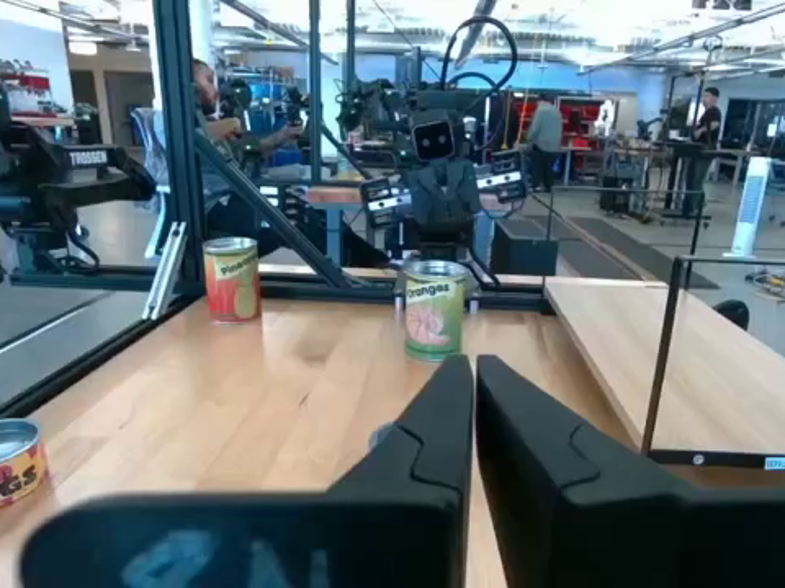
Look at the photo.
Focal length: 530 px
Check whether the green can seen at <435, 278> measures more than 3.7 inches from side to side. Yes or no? No.
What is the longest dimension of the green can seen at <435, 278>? 4.4 inches.
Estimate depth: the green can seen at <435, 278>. 22.7 inches.
